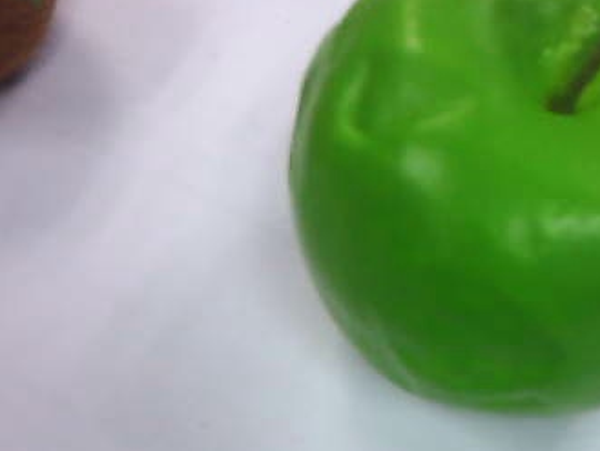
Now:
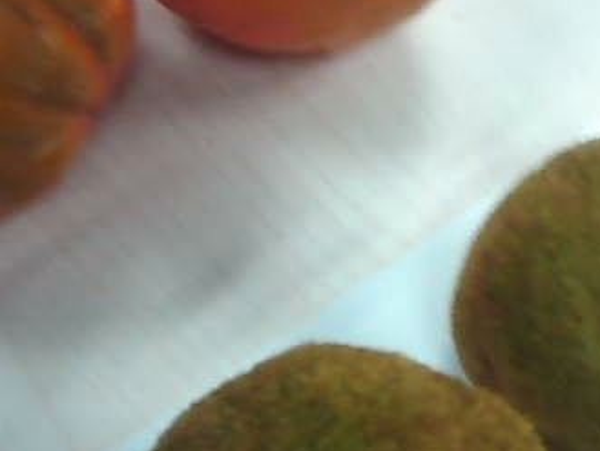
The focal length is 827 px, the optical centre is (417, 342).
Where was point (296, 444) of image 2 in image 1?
out of view
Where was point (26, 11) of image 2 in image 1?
out of view
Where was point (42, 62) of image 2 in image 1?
out of view
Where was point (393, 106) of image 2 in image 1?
out of view
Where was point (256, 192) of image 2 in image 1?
out of view
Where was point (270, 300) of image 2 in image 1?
out of view
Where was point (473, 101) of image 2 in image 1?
out of view
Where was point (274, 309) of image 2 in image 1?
out of view
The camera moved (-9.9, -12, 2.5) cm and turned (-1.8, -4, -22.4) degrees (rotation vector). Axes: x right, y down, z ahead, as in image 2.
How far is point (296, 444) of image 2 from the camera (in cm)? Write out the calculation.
In image 1: out of view, so can't triangulate
Estimated depth ≈ 8.6 cm
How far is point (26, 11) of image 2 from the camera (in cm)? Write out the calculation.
In image 1: out of view, so can't triangulate
Estimated depth ≈ 11.8 cm
